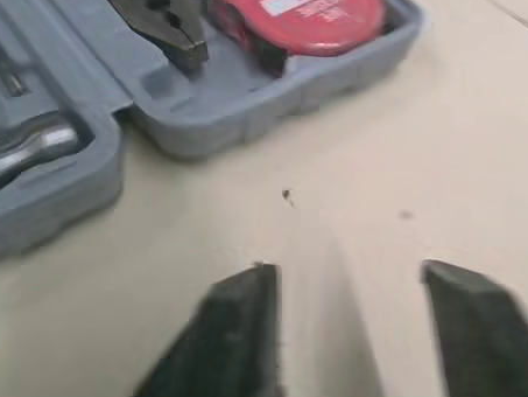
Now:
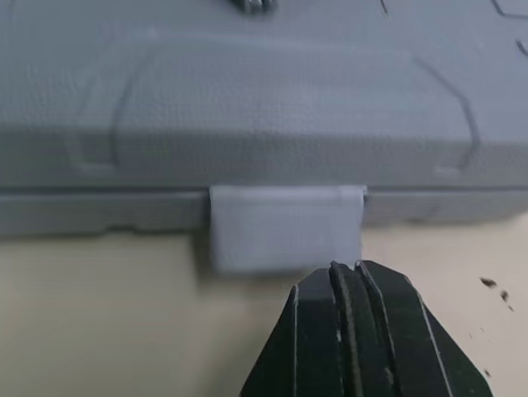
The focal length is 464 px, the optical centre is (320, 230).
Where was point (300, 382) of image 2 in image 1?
on the gripper
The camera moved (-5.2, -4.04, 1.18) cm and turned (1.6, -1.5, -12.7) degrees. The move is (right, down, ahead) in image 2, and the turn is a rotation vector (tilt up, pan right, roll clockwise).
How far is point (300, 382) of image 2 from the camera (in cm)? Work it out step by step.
Same point in image 1: it moves with the camera, so can't triangulate
Estimated depth ~ 6.1 cm
